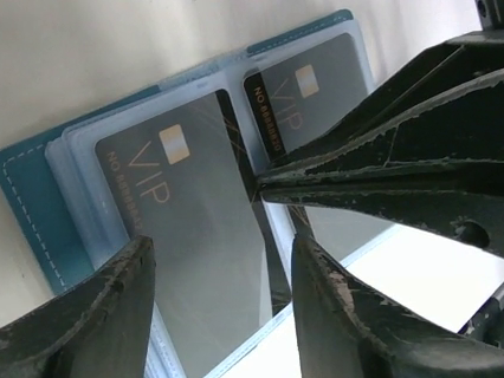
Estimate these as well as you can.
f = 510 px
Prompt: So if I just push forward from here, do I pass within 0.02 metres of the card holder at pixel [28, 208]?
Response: No

